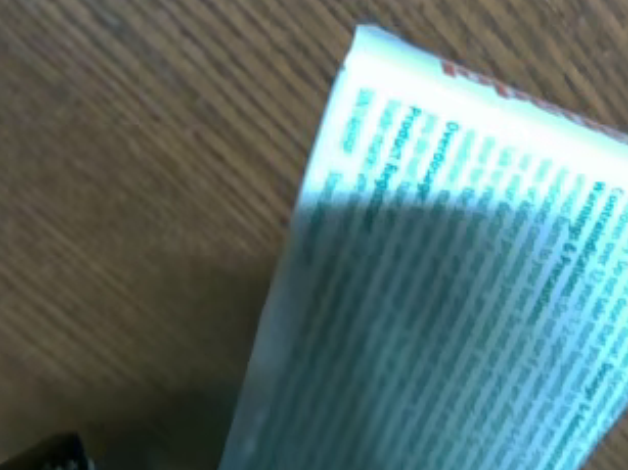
| distance from the spot at (436, 127) to the spot at (592, 180) (cm) | 1.8 |
| the spot at (230, 86)–the spot at (289, 160) distance (cm) | 1.4 |
| the spot at (58, 242) depth value (cm) | 11.3 |
| the spot at (371, 41) depth from viewpoint (cm) | 8.8 |
